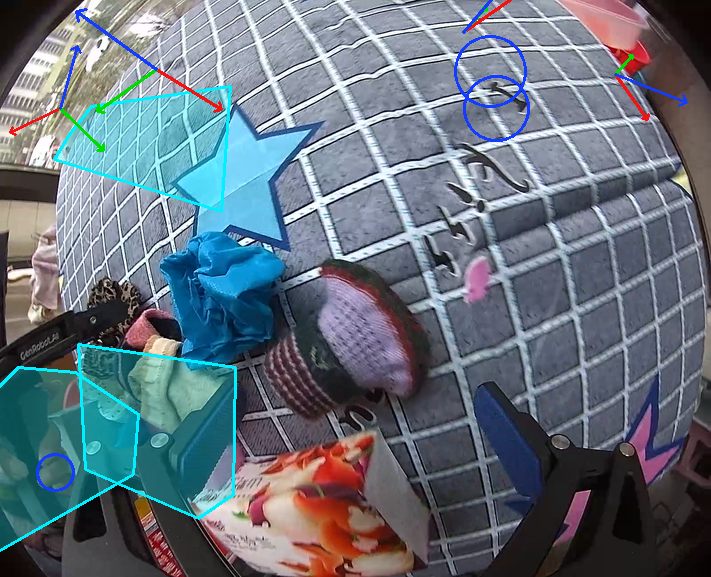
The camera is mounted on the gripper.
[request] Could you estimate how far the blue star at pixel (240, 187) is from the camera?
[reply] ~16.5cm
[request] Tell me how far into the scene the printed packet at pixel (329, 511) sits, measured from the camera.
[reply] ~10.4cm
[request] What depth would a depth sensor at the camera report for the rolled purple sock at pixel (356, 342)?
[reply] ~11.3cm
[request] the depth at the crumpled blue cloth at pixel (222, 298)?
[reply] ~11.7cm
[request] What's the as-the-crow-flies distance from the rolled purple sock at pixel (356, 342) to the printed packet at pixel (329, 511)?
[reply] ~8.6cm
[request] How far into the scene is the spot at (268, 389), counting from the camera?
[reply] ~17.3cm
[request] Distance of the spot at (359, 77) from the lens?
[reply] ~13.8cm
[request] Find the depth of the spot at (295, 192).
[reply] ~15.7cm
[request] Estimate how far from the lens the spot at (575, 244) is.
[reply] ~12.3cm
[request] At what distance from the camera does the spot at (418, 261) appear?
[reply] ~14.6cm
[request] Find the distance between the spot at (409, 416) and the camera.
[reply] ~15.7cm
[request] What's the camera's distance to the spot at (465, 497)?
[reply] ~15.3cm
